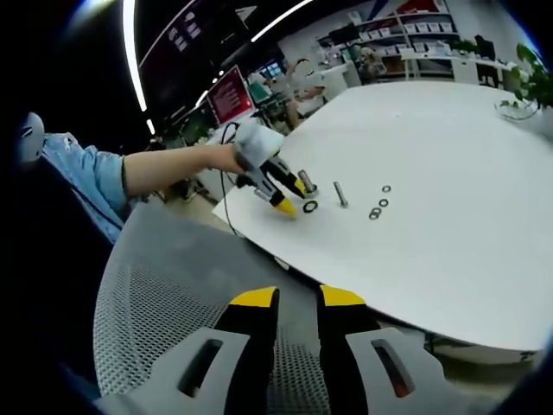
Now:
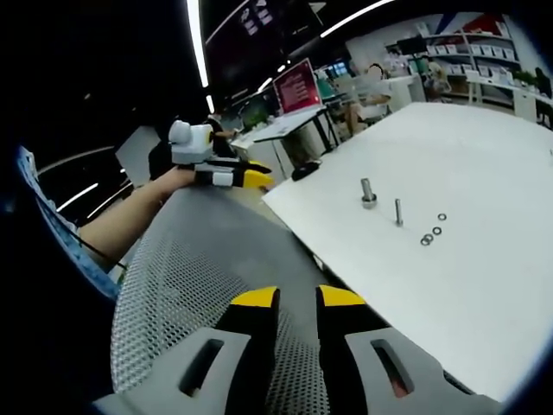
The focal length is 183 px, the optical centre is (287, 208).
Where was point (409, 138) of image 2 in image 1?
[344, 123]
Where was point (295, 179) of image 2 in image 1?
[239, 186]
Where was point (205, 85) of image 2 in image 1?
[143, 108]
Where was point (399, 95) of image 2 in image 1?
[334, 84]
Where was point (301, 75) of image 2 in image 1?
[232, 83]
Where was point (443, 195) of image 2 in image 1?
[384, 168]
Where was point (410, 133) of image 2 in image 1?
[345, 118]
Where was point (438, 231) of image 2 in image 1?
[385, 203]
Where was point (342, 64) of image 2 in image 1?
[276, 64]
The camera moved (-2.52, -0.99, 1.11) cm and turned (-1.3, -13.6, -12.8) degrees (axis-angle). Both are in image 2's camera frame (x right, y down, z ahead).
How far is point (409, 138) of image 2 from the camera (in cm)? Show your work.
Match in image 1: (344, 123)
Lens distortion: too large to triangulate
Depth: about 54.4 cm
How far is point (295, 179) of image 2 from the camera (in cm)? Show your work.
Match in image 1: (239, 186)
Lens distortion: small
Without the rotation = (239, 186) rotated by (1.3, 13.6, 12.8) degrees = (289, 177)
Parallax in x = 289 - 295 = -6 px, too small to triangulate
Depth: about 66.9 cm
